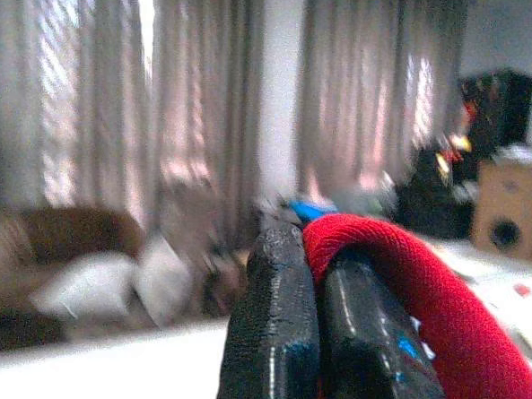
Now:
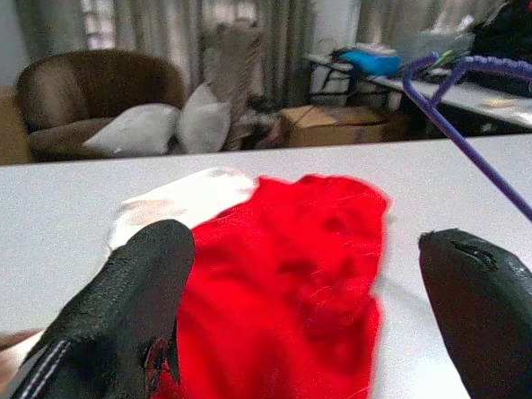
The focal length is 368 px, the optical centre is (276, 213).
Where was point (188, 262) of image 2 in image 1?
on the gripper
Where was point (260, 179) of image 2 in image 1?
hidden
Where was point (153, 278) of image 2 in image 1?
on the gripper
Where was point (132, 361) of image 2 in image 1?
on the gripper
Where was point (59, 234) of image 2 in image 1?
out of view
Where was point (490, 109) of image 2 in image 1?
hidden
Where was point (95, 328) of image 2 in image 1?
on the gripper
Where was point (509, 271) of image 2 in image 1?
on the gripper
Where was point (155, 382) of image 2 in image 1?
on the gripper
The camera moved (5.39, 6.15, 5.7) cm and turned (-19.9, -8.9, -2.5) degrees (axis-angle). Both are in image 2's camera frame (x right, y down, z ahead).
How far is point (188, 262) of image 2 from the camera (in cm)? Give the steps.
Same point in image 1: it moves with the camera, so can't triangulate
Depth: about 9.8 cm
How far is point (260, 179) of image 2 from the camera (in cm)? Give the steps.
Same point in image 1: hidden, so can't triangulate
Depth: about 46.0 cm
